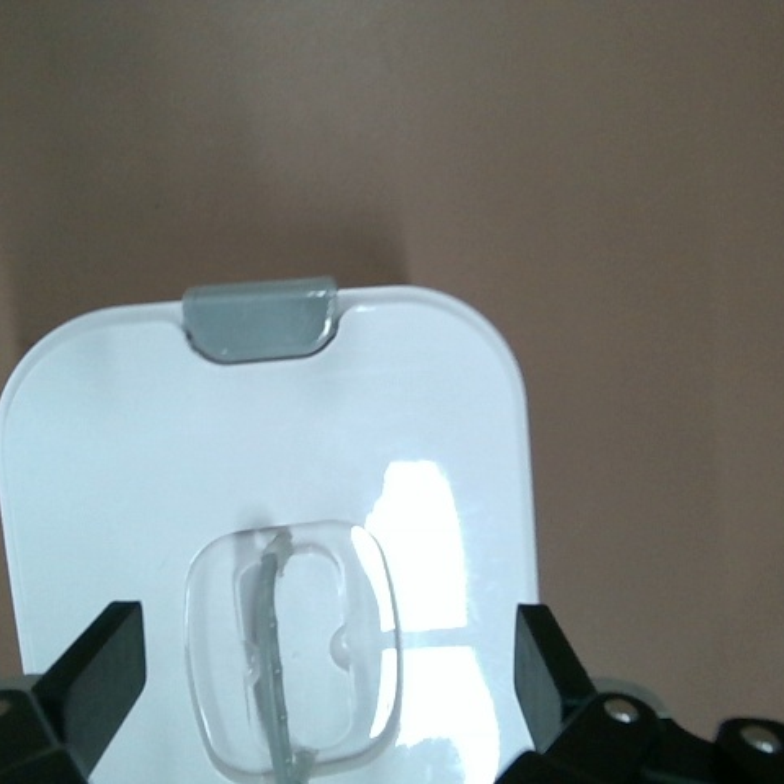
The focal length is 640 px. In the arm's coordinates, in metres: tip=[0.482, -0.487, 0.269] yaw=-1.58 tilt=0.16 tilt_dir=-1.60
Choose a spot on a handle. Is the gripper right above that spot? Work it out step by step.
Handle: pixel (270, 662)
Going straight down, the gripper lands at: (302, 515)
Offset right in the picture ≈ -0.016 m
Offset up in the picture ≈ -0.068 m
Picture right, in the arm's axes = (cos(yaw), sin(yaw)) = (cos(-1.58), sin(-1.58)) = (-0.009, -1.000)
Picture up, in the arm's axes = (-sin(yaw), cos(yaw)) = (1.000, -0.009)
Move = offset right × picture right + offset up × picture up = -0.016 × (-0.009, -1.000) + (-0.068) × (1.000, -0.009) = (-0.068, 0.017) m
New position = tip + move = (0.482, -0.487) + (-0.068, 0.017) = (0.414, -0.470) m
Distance to move = √((-0.068)² + 0.017²) = 0.070 m
Lined up (within 0.02 m)? 0.070 ≥ 0.02, so no
